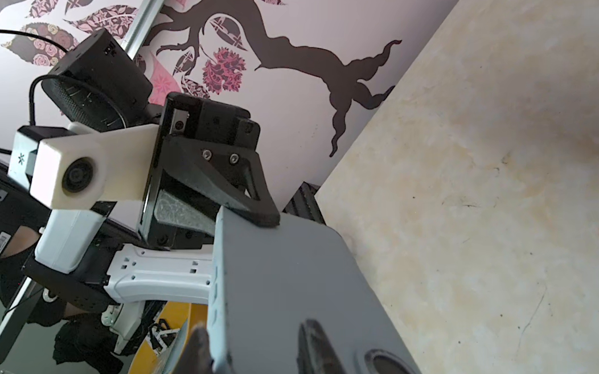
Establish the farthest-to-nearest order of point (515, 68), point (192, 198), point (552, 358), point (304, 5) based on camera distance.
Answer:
point (304, 5) → point (515, 68) → point (552, 358) → point (192, 198)

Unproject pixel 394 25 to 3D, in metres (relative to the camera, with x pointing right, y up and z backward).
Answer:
(0.178, 0.291, -0.720)

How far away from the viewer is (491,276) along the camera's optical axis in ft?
1.354

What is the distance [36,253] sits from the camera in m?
0.487

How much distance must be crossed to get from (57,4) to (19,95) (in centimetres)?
17.9

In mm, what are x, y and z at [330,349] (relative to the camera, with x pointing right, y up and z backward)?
(6, -31, -89)

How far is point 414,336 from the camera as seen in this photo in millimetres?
455

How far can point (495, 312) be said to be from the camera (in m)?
0.397

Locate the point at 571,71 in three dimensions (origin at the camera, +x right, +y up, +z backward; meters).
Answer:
(0.285, 0.119, -0.430)

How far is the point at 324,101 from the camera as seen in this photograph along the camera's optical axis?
2.503ft

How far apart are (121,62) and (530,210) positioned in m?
0.399

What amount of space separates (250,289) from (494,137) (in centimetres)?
42.6

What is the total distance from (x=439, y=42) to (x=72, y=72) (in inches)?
22.66

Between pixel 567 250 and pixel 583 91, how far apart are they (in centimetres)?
15.6

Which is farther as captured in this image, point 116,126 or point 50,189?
point 116,126

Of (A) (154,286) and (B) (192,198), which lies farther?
(A) (154,286)

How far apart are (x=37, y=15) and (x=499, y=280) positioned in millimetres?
755

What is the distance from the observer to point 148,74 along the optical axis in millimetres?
669

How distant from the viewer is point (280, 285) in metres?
0.149

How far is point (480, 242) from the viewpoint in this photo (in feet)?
1.435

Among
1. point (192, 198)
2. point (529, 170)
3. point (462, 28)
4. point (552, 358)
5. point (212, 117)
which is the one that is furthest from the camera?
point (462, 28)

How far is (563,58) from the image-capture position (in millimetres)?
445

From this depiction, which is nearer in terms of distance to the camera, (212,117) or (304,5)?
(212,117)
